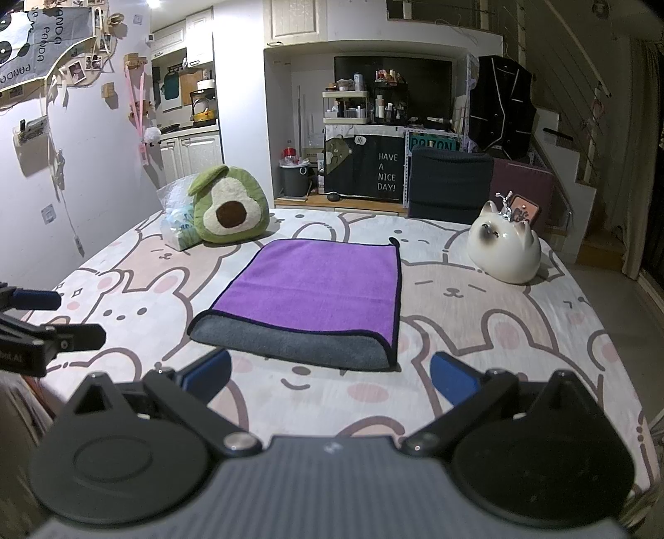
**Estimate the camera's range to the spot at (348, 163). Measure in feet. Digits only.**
7.4

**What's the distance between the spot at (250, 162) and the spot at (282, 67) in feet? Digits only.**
2.9

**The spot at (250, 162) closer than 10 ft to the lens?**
yes

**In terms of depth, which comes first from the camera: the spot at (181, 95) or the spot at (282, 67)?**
spot at (282, 67)

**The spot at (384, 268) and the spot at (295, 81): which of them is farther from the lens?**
spot at (295, 81)

